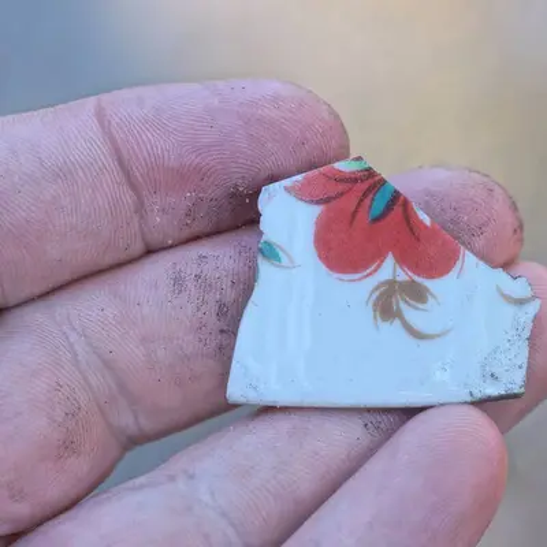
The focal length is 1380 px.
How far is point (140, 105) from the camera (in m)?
0.171
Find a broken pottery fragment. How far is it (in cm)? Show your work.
Position in the image: (372, 302)
Edge pixels: (257, 267), (528, 352)
Apparent size = √((528 − 257)² + (352 − 267)²) = 284 px
Physical size ≈ 3.4 cm
Depth = focal length × physical size / apparent size = 1380 × 3.4 / 284 = 16.5 cm
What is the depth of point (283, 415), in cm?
15.9
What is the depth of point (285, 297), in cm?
16.4
